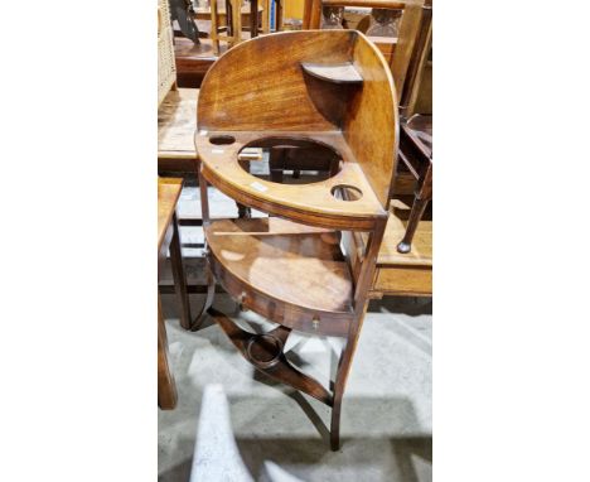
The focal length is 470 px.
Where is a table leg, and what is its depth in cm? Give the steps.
Position in the image: (179, 275)
Edges: (173, 215), (187, 328)
Size in pixels = √((187 - 173)² + (328 - 215)²) = 114 px
Actual size ≈ 40.7 cm
Distance = focal length · actual size / size in pixels = 470 · 40.7 / 114 = 167.8 cm
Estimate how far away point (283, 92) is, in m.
1.345
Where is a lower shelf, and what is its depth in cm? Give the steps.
Position in the image: (284, 271)
Edges: (204, 229), (352, 309)
Size in pixels = √((352 - 204)² + (309 - 229)²) = 168 px
Actual size ≈ 48.3 cm
Distance = focal length · actual size / size in pixels = 470 · 48.3 / 168 = 135.1 cm
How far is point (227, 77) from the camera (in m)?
1.272
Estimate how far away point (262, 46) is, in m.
1.257
